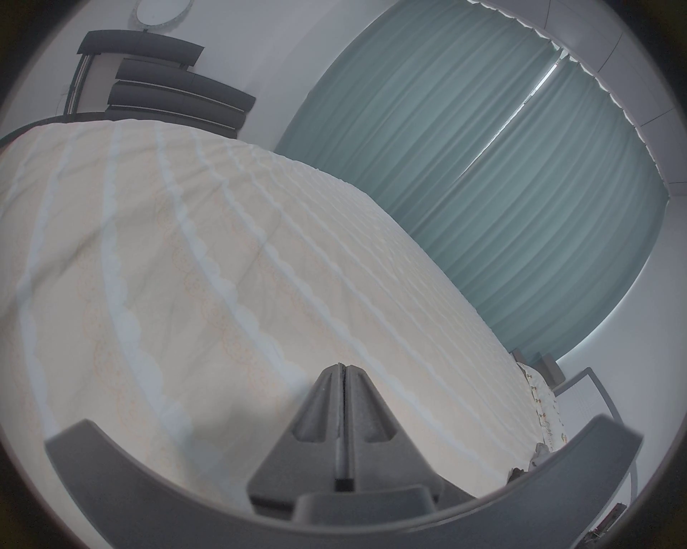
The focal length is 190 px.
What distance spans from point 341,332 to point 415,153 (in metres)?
1.45

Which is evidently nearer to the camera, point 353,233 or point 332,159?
point 353,233

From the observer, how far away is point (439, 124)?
1012 millimetres

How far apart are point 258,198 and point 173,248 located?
0.17m

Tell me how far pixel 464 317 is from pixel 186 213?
31.08 inches

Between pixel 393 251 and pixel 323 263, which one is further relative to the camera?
pixel 393 251

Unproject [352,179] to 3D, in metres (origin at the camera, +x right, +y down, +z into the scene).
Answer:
(0.078, -0.781, 1.426)

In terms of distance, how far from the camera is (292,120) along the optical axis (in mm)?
1542

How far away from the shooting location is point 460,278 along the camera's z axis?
3.949 feet

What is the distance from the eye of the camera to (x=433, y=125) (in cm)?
103.6

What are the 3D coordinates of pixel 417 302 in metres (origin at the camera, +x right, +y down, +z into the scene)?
(0.157, 0.061, 0.371)

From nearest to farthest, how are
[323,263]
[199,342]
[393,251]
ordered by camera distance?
1. [199,342]
2. [323,263]
3. [393,251]

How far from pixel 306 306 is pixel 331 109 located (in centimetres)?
192.8

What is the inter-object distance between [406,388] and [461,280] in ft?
4.25

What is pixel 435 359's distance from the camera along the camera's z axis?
0.848 ft

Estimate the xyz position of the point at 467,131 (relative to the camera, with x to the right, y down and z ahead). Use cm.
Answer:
(86.9, -99.6, 93.8)

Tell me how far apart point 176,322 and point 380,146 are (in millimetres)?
1602

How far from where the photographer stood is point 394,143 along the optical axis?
47.28 inches

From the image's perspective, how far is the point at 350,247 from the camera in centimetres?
34.2

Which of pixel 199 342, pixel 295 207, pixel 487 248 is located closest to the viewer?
pixel 199 342

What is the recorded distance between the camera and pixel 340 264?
27.5cm

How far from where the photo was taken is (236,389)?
0.09 meters

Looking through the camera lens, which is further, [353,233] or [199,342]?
[353,233]
